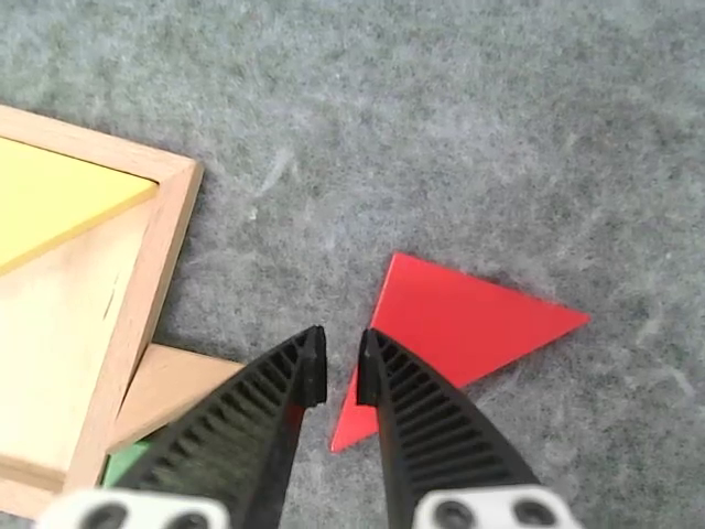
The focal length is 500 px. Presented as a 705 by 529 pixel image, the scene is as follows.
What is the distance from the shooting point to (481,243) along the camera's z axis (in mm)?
172

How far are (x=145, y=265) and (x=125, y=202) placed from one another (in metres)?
0.022

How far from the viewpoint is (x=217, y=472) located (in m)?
0.084

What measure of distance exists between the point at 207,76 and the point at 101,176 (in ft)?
0.167

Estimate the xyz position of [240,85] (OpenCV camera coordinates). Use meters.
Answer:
(-0.043, -0.064, 0.177)

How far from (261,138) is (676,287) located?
0.502 feet

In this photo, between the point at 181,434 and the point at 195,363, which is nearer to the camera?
the point at 181,434

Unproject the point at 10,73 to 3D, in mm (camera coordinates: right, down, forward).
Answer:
(-126, -68, 177)

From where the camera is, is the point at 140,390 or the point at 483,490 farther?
the point at 140,390

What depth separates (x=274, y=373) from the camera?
0.116 meters

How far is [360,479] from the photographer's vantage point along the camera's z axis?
0.164 meters

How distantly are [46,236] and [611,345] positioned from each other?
0.190 metres

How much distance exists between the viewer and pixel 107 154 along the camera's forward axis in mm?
164

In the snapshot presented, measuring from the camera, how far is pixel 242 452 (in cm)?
8.9

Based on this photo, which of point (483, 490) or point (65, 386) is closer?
point (483, 490)

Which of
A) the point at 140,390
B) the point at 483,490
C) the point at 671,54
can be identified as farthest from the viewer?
the point at 671,54

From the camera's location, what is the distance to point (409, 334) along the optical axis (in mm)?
162

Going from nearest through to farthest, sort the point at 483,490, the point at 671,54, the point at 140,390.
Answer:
1. the point at 483,490
2. the point at 140,390
3. the point at 671,54

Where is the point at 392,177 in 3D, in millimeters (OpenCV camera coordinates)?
(11, -31, 174)

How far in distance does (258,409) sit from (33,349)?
0.353 ft

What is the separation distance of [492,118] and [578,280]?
0.064 metres

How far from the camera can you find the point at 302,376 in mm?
121

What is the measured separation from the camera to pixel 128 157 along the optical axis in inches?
6.45
